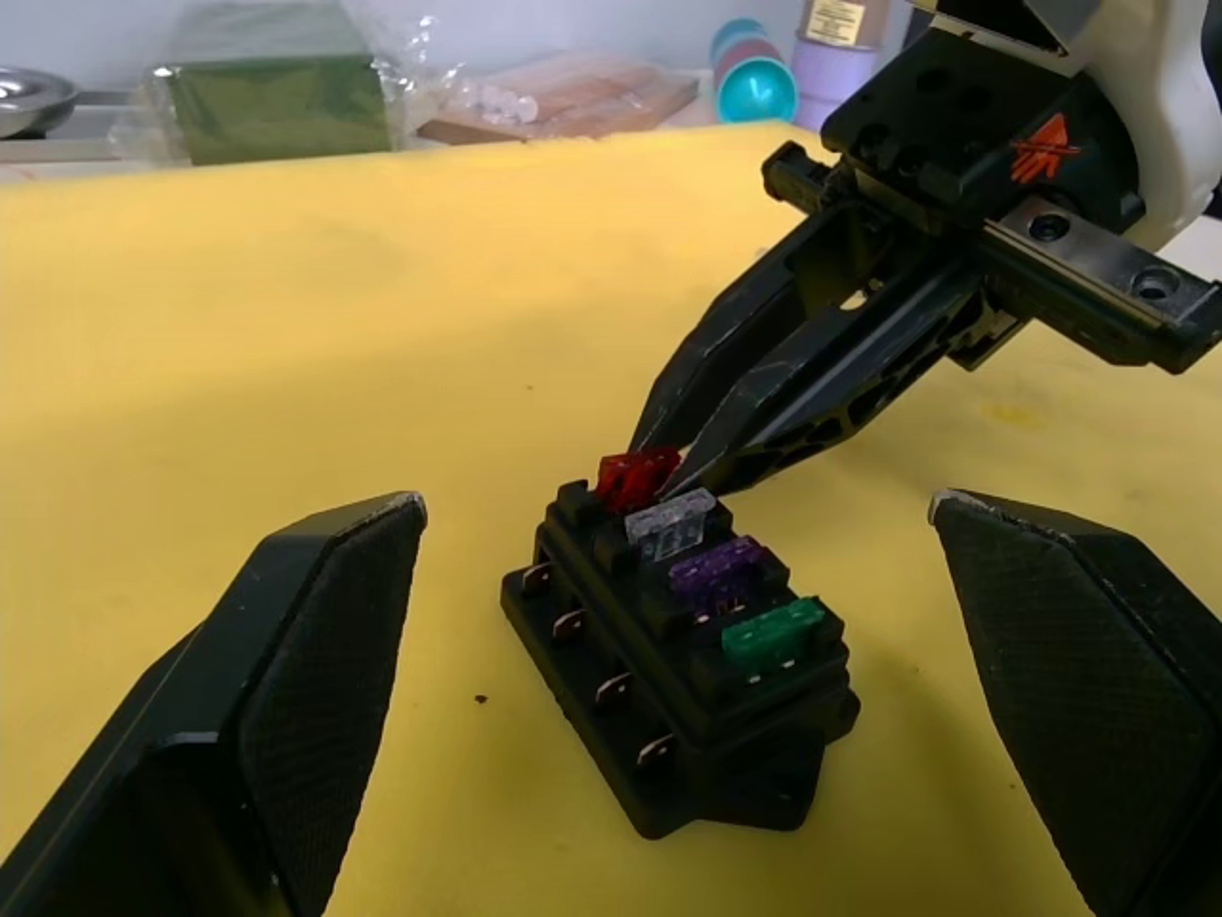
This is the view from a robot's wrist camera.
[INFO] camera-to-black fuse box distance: 0.125m
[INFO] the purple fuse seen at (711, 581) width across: 0.011m
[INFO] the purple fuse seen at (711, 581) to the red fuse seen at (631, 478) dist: 0.029m
